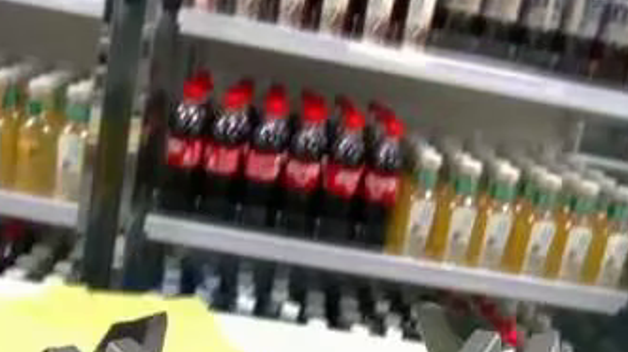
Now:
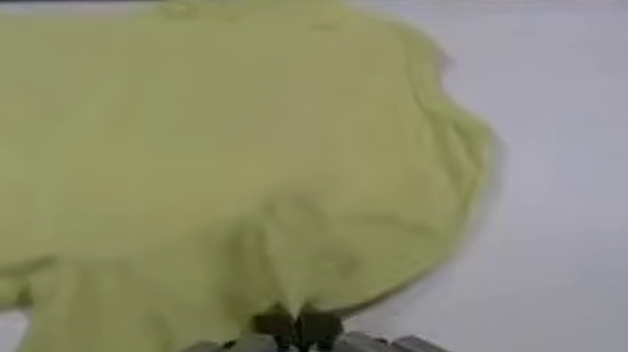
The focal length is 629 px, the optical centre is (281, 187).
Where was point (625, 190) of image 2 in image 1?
out of view
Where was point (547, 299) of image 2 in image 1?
out of view
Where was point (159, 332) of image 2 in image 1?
out of view
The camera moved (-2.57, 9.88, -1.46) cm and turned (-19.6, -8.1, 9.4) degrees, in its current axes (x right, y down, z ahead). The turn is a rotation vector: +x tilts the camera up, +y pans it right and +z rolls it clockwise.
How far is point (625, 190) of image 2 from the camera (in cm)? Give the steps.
Match in image 1: out of view, so can't triangulate
Estimated depth ≈ 34.1 cm
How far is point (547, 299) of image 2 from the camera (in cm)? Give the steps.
Match in image 1: out of view, so can't triangulate
Estimated depth ≈ 27.0 cm
